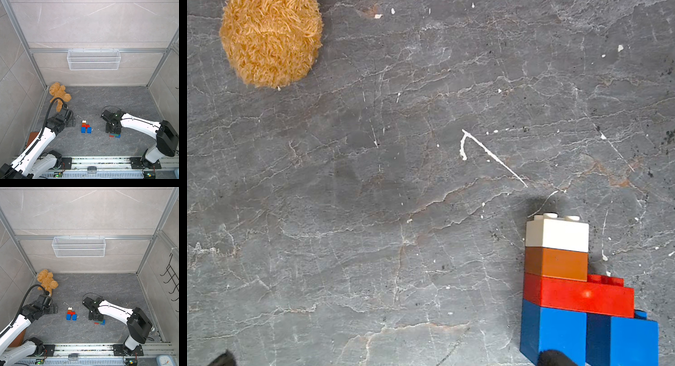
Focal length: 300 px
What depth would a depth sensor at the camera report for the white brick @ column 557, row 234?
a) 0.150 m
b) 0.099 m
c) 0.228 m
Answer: c)
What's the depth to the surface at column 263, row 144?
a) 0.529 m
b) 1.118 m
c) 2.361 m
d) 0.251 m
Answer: d)
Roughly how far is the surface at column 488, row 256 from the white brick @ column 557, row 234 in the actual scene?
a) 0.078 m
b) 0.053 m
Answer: b)
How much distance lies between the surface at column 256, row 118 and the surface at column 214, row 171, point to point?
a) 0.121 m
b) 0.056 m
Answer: b)
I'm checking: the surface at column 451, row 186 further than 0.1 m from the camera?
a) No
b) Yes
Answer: b)
